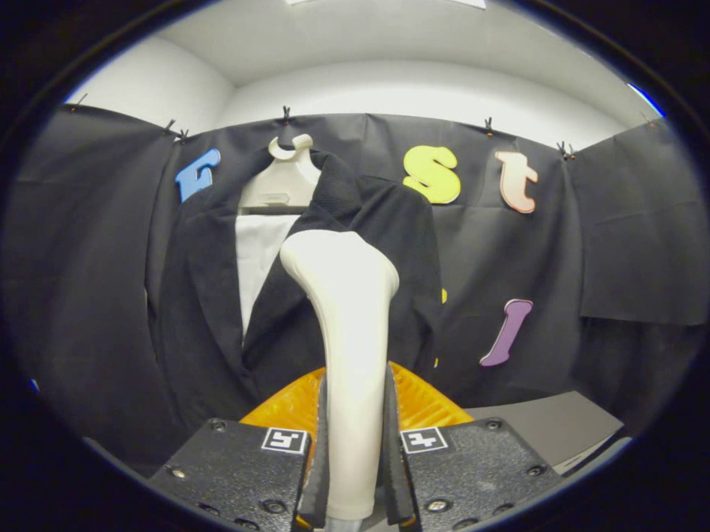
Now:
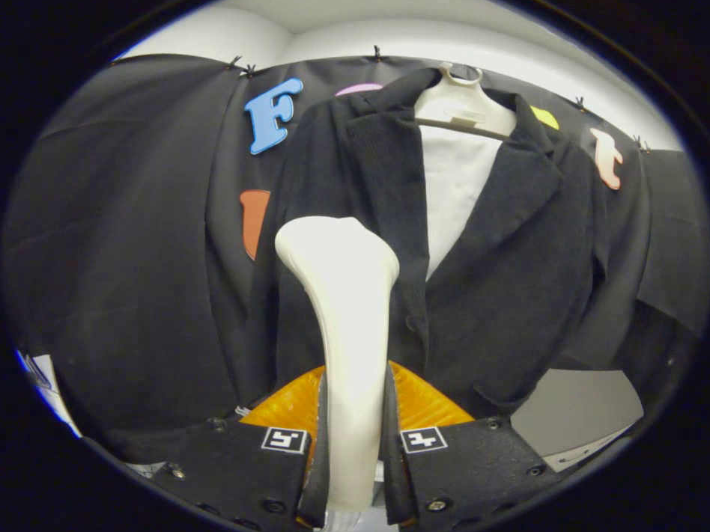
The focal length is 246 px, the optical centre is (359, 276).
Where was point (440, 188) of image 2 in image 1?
[249, 271]
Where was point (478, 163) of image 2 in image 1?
[276, 244]
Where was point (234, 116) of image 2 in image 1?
[167, 186]
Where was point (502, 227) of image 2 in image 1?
[287, 298]
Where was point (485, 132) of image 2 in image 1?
[292, 208]
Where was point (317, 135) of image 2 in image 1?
[178, 234]
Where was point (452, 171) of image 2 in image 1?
[258, 255]
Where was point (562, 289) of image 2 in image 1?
hidden
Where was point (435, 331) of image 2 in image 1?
[261, 385]
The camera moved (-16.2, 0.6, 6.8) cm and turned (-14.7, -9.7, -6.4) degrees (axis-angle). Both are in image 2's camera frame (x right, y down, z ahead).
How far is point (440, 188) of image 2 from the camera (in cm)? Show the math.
Same point in image 1: (249, 271)
Lens distortion: too large to triangulate
Depth by eye ≈ 21.5 cm
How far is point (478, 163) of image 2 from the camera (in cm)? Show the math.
Same point in image 1: (276, 244)
Lens distortion: too large to triangulate
Depth by eye ≈ 19.9 cm
